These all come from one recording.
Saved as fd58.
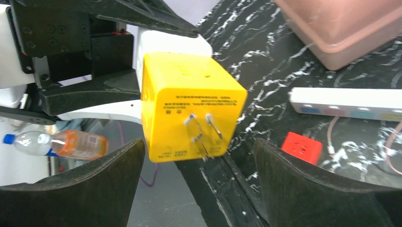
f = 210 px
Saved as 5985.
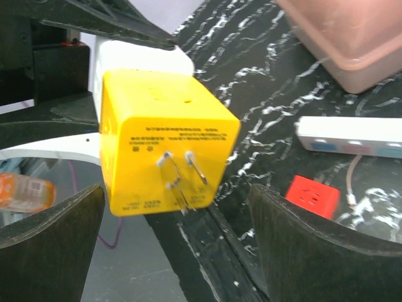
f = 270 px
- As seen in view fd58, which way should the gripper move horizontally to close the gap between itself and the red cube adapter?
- right
